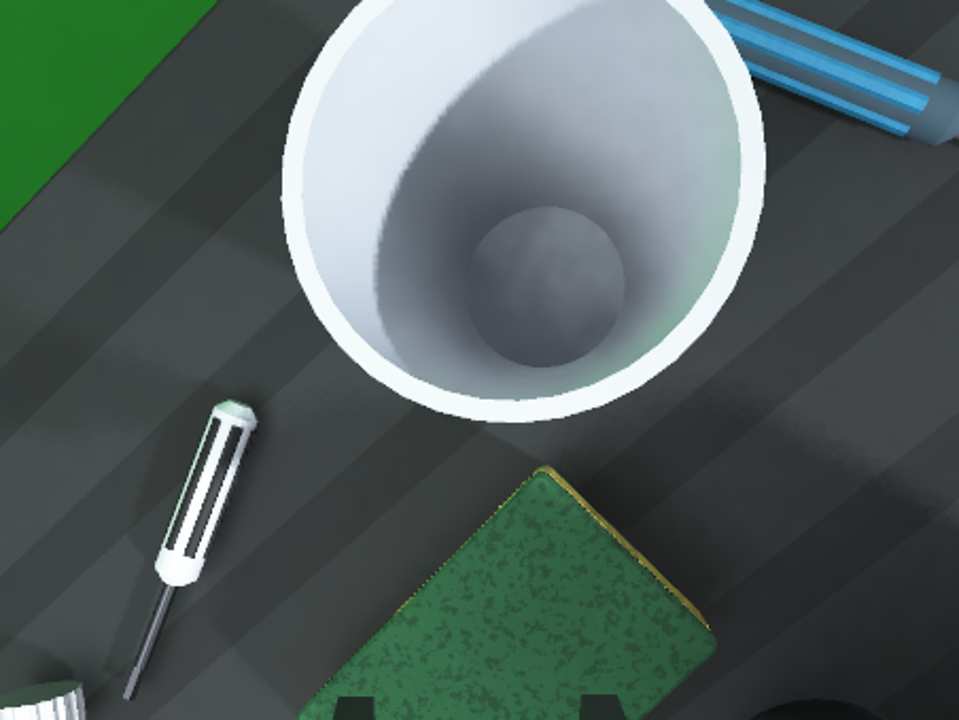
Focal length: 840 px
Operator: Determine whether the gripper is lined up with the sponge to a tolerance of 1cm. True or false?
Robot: false
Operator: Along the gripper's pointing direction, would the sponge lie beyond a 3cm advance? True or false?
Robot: true
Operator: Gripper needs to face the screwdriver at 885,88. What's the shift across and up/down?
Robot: 9.2cm to the right, 10.4cm up
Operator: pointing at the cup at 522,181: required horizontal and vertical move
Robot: 1.2cm to the right, 8.4cm up
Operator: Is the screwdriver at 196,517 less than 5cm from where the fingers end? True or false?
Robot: false
